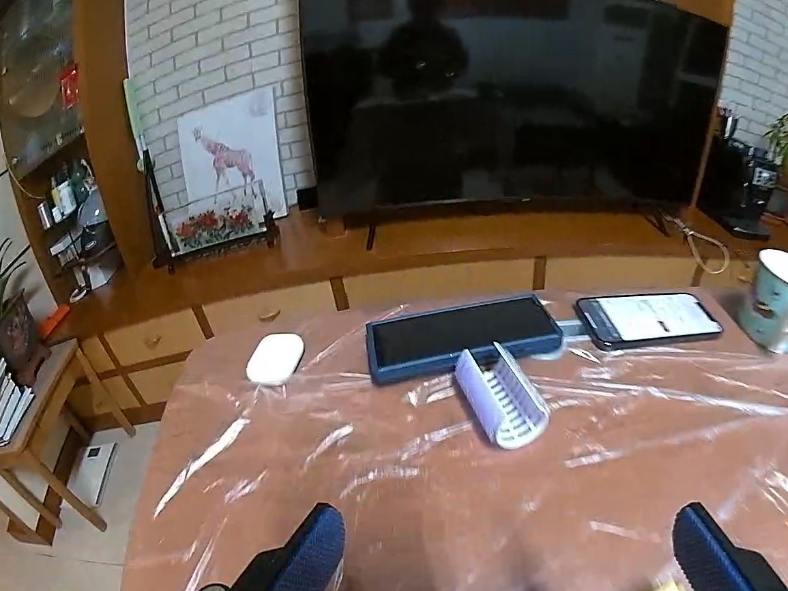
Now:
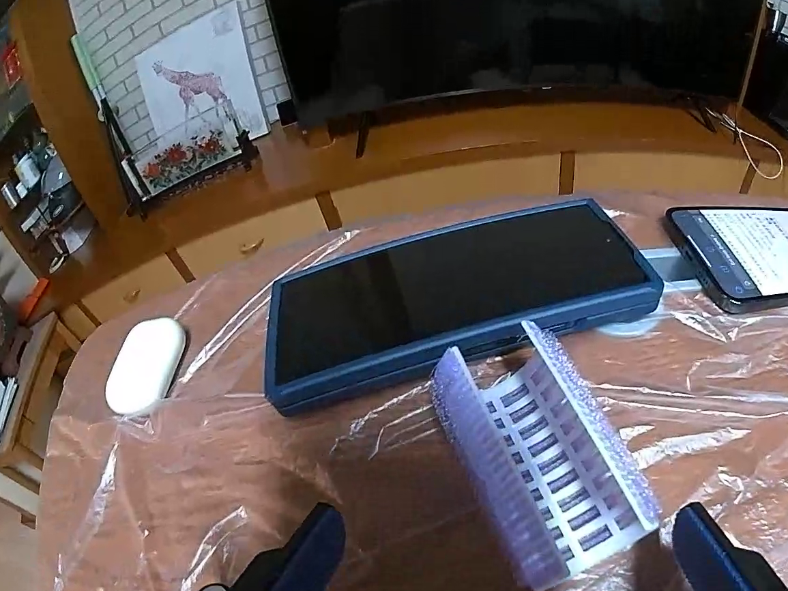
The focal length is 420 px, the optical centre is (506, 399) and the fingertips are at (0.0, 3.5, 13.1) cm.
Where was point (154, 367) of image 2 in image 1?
[286, 360]
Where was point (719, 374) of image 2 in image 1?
[592, 376]
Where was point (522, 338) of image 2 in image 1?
[492, 356]
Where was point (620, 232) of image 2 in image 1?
[546, 311]
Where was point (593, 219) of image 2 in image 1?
[531, 304]
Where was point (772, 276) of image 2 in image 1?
[633, 330]
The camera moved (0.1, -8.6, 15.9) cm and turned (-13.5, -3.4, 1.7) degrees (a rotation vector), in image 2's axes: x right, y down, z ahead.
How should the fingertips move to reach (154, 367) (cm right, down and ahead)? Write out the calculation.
Match in image 1: (286, 360)
Lens distortion: too large to triangulate
Depth ≈ 14.7 cm
Right of the camera ≈ -16.8 cm
Down from the camera ≈ -1.5 cm
Offset = (right, down, depth) − fingertips = (-16.8, -1.5, 14.7) − (0.0, 3.5, 13.1) = (-16.8, -5.0, 1.6) cm
Between the fingers? no
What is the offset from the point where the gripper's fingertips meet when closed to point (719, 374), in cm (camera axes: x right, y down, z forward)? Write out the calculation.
Match in image 1: (592, 376)
Lens distortion: significant, but it mostly cancels in the depth
Without the rotation = (592, 376) rotated by (13.5, 3.4, -1.7) degrees = (620, 269)
Parallax in y = 269 − 374 = -105 px
Pixels from centre = 269 − 399 = -130 px
Depth = (focal length × move down − pixels from centre × move ahead) ÷ parallax = (420 × (-8.6) − (-130) × 15.9) ÷ (-105) = (-3612 − (-2067)) ÷ (-105) = -1545 ÷ (-105) = 14.7 cm
Right of the camera ≈ 8.2 cm
Down from the camera ≈ -1.0 cm
Offset = (right, down, depth) − fingertips = (8.2, -1.0, 14.7) − (0.0, 3.5, 13.1) = (8.2, -4.5, 1.6) cm
Between the fingers? no
